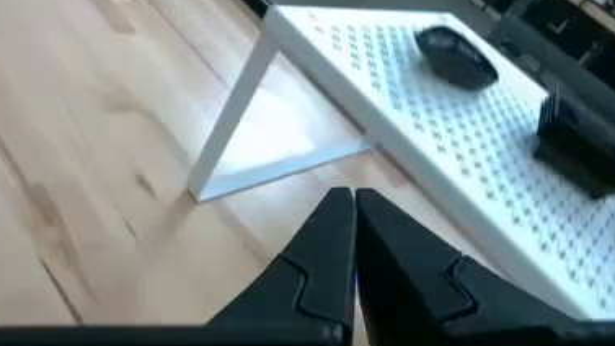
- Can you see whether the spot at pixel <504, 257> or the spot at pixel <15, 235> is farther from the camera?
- the spot at pixel <15, 235>
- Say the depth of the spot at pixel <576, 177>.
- around 30.2 cm
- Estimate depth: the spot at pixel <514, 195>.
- around 26.4 cm
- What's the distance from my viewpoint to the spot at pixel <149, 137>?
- around 39.8 cm
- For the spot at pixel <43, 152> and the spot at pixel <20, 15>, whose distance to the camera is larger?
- the spot at pixel <20, 15>
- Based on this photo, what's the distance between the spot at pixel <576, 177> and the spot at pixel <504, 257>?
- around 10.3 cm
